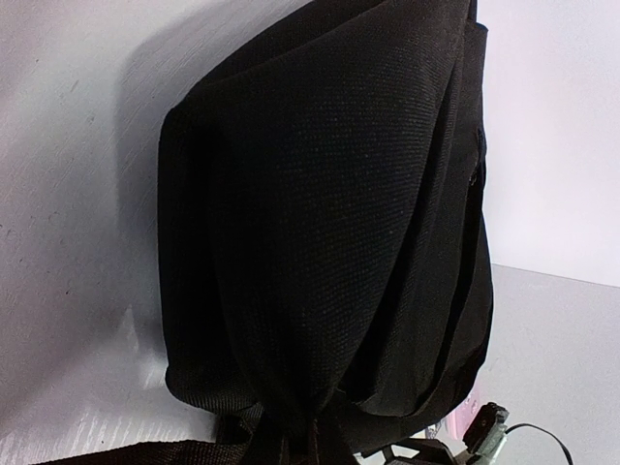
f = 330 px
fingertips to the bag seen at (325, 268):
48 mm
